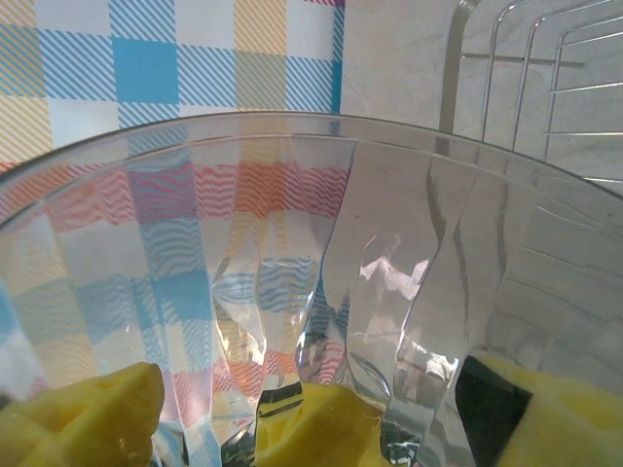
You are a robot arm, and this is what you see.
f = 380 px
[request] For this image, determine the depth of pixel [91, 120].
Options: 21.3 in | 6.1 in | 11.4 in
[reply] 21.3 in
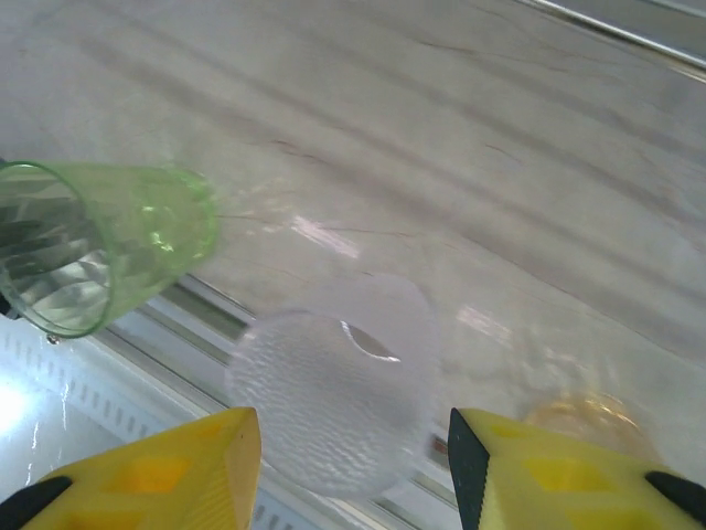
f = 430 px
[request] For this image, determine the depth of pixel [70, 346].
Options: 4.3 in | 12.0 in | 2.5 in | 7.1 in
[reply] 12.0 in
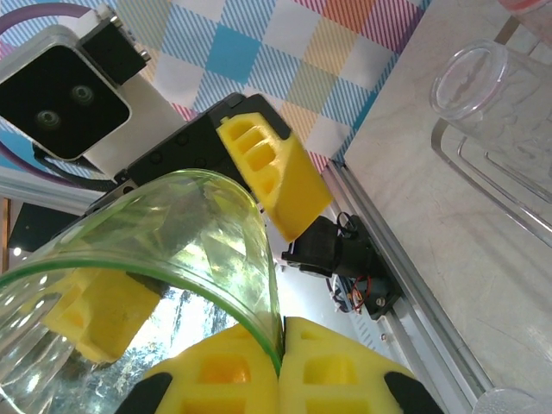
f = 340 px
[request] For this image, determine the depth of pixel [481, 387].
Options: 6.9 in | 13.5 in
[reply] 13.5 in
